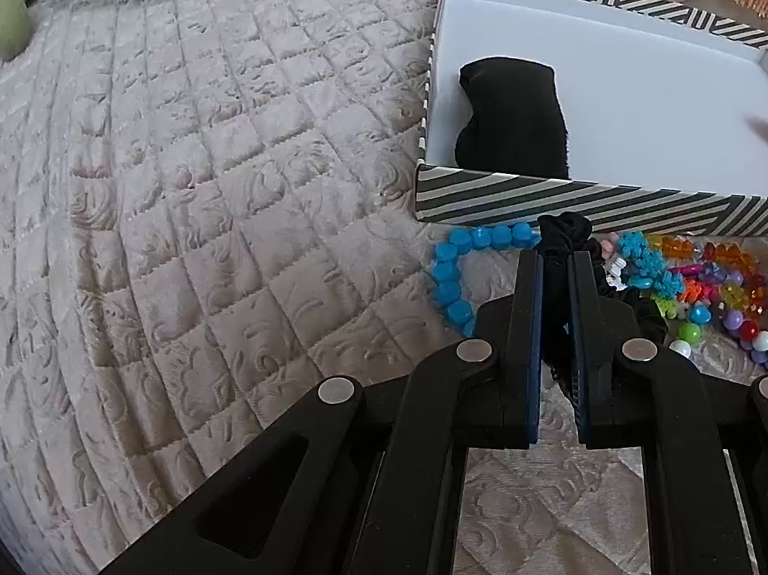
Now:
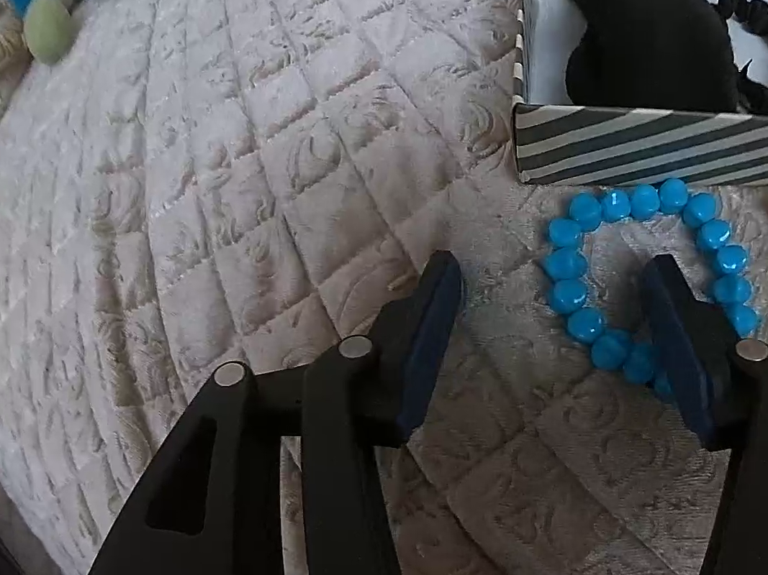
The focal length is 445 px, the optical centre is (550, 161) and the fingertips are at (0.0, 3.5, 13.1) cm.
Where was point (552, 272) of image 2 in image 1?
[437, 277]
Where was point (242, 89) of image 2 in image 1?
[201, 126]
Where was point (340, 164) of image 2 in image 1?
[284, 195]
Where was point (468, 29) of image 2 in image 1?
[383, 105]
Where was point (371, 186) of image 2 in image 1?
[309, 213]
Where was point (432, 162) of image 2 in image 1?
[354, 200]
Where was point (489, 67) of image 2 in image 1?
[397, 137]
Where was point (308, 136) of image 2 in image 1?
[259, 173]
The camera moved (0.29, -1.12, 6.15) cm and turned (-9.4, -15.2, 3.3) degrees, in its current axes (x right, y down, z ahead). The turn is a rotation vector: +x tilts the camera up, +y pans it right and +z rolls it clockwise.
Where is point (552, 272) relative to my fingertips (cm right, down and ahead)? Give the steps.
In image 1: (437, 277)
Lens distortion: small
Corrected for the turn = (437, 277) rotated by (9.4, 15.2, -3.3) degrees = (563, 202)
Shift in y = 202 - 272 = -70 px
Pixels from centre = 202 - 161 = 41 px
Depth = (focal length · move down - pixels from centre · move ahead) / shift = (445 · (-1.12) - 41 · 6.15) / (-70) = (-498.4 - 252.15) / (-70) = -750.55 / (-70) = 10.7 cm
Right of the camera = (x - centre x) · depth / focal length = (552 - 550) · 10.7 / 445 = 0.0 cm
Down from the camera = (y - centre y) · depth / focal length = (272 - 161) · 10.7 / 445 = 2.7 cm
Offset = (right, down, depth) - fingertips = (0.0, 2.7, 10.7) - (0.0, 3.5, 13.1) = (0.0, -0.8, -2.4) cm
Is that point where the fingertips would close? maybe
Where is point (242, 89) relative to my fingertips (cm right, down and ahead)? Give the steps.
In image 1: (201, 126)
Lens distortion: too large to triangulate
Depth by eye ≈ 16.4 cm
Right of the camera ≈ -13.9 cm
Down from the camera ≈ -3.3 cm
Offset = (right, down, depth) - fingertips = (-13.9, -3.3, 16.4) - (0.0, 3.5, 13.1) = (-13.9, -6.8, 3.3) cm
Is that point where the fingertips would close? no
